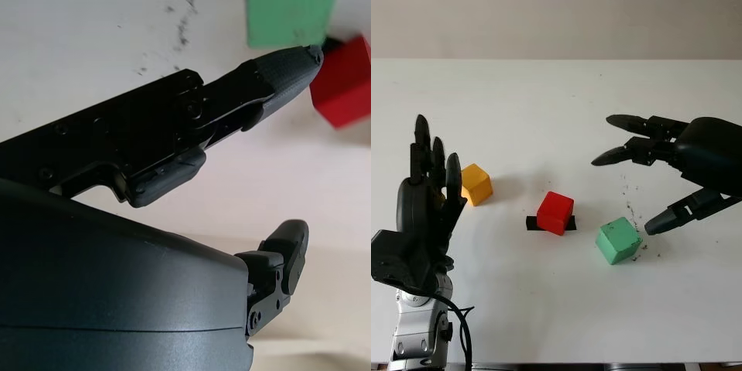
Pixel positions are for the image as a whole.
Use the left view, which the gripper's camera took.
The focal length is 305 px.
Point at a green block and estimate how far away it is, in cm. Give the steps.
Position in the image: (288, 22)
Edge pixels: (246, 25), (328, 25)
Apparent size = 328 - 246 = 82 px
Actual size ≈ 4.8 cm
Depth = focal length · actual size / apparent size = 305 · 4.8 / 82 = 17.9 cm
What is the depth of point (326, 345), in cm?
69.4
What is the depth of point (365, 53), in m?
0.22
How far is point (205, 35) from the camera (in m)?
0.24
